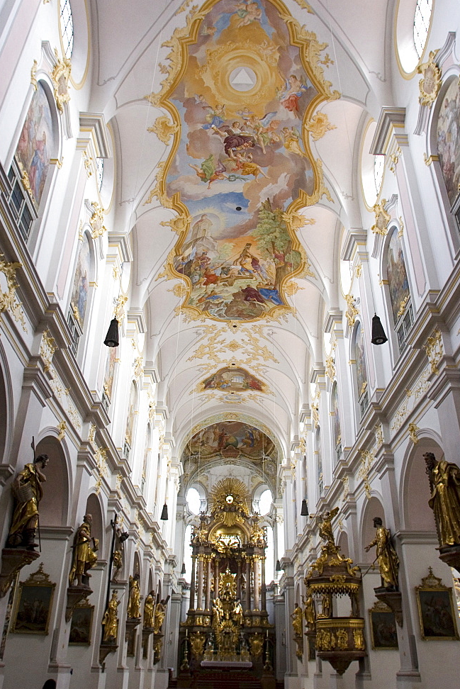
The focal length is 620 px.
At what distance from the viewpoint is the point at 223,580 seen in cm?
3604

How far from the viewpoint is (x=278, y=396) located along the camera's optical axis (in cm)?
3081

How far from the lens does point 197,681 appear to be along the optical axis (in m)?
29.1

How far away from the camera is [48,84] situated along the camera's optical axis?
11213mm

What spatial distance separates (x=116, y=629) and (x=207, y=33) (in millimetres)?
15180

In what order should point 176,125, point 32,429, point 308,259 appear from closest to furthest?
point 32,429, point 176,125, point 308,259

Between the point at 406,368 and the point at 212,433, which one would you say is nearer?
the point at 406,368

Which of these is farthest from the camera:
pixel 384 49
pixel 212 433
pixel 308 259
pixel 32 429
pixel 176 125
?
pixel 212 433

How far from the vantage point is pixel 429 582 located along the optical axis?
11.6 metres

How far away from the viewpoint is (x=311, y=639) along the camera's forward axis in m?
21.3

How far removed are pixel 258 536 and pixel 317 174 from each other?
84.0ft

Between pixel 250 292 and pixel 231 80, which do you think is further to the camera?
pixel 250 292

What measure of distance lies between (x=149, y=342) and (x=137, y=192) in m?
7.61

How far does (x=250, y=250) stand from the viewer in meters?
21.7

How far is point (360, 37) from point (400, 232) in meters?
4.49

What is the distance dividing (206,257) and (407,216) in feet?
35.5

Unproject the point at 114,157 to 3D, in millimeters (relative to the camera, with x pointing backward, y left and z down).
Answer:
(-16520, 3099, -5009)

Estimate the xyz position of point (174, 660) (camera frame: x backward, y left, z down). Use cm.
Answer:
(-3352, 302, 1726)

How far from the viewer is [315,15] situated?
13.9 metres

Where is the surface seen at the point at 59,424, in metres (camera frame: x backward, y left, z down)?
(-12.04, 3.34, 1.56)

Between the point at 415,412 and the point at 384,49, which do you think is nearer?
the point at 415,412

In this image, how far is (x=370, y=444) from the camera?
14738 mm

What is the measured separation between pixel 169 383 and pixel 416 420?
57.8 feet
